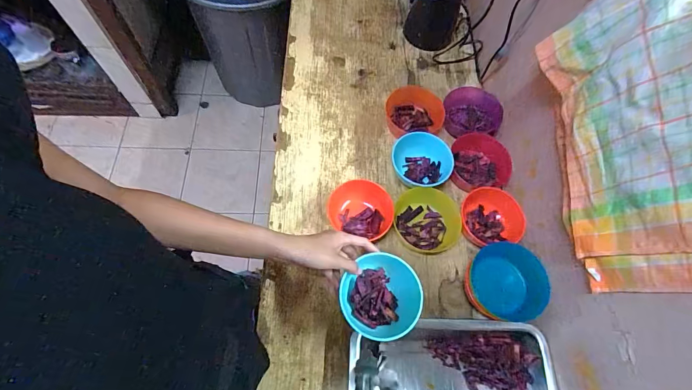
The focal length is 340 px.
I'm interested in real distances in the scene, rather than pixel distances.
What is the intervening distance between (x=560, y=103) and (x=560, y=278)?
0.242 meters

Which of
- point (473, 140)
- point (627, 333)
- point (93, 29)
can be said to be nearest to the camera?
point (627, 333)

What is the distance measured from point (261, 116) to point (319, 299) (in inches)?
45.17

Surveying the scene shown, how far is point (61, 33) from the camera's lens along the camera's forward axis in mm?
1145

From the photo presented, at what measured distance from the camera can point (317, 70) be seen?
744mm

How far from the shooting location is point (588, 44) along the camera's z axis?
0.418 m

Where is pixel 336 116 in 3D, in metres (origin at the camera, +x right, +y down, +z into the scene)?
(-0.019, -0.161, 0.708)

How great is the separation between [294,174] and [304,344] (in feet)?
0.969

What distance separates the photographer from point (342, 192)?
2.023 feet

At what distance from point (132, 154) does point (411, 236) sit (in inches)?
50.97

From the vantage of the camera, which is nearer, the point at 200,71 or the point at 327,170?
the point at 327,170

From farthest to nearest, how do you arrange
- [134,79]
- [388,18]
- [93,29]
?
[134,79] → [93,29] → [388,18]

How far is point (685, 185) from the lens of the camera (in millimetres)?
318

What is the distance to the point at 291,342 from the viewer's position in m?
0.531

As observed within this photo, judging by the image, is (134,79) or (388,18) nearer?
(388,18)

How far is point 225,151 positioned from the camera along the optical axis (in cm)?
145.7

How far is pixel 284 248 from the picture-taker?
0.431 m

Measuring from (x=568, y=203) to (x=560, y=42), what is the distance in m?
0.208

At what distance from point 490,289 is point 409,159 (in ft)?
0.890

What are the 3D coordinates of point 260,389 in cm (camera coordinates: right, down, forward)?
(-12.5, 28.5, 50.4)

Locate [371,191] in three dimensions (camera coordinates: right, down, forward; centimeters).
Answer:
(4.5, -0.6, 60.4)

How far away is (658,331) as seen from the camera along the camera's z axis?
353 millimetres

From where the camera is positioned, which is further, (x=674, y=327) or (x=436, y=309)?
(x=436, y=309)
